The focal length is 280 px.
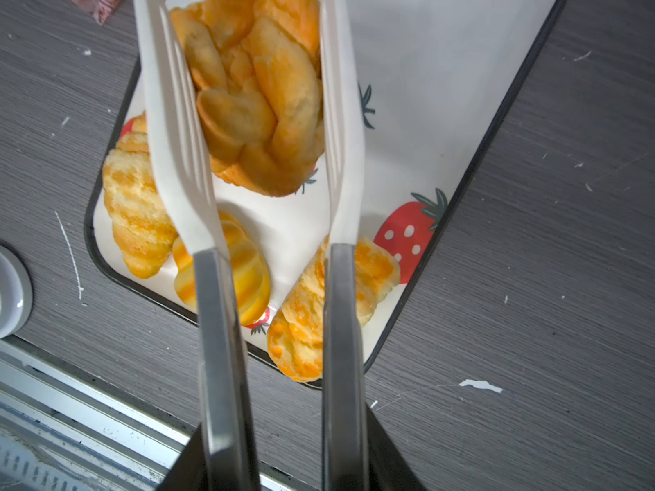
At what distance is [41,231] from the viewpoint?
0.728 ft

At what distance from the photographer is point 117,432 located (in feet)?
0.796

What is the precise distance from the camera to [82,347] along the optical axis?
235 millimetres

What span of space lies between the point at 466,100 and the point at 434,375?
208 mm

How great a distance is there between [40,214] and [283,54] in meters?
0.276

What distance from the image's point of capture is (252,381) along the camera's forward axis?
24.4 centimetres

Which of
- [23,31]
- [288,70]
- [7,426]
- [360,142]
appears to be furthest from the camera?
[7,426]

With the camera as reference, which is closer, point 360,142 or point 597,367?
point 360,142

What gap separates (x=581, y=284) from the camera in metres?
0.247

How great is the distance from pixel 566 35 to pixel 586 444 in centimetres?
30.3

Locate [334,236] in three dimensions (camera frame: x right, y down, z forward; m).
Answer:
(0.001, -0.002, 0.070)

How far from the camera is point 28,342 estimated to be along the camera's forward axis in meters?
0.238

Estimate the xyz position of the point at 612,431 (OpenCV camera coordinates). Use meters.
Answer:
(0.231, 0.143, 0.261)

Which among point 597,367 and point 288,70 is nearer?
point 288,70

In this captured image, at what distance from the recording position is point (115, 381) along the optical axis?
23.9 centimetres

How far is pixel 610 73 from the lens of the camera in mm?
232

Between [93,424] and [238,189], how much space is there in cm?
26.2

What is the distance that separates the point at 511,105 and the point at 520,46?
0.036m

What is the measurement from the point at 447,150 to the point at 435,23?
8.7 cm

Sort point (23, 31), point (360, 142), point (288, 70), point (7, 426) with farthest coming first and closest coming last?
point (7, 426), point (23, 31), point (288, 70), point (360, 142)

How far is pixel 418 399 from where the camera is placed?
252 millimetres

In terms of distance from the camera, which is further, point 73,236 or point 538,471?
point 538,471

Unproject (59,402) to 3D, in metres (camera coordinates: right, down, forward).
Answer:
(-0.265, 0.147, 0.237)
